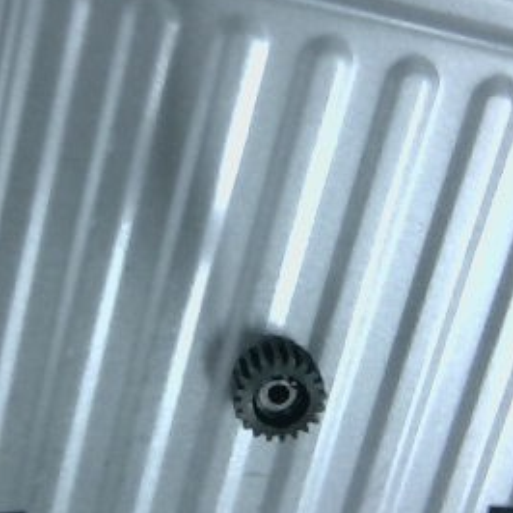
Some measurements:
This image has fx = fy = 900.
### Grasp planning: width of the bearing gear? I need it in mm. Leave out the unit.
20

### The bearing gear is how far from the camera? I need it in mm. Leave out the unit.
211

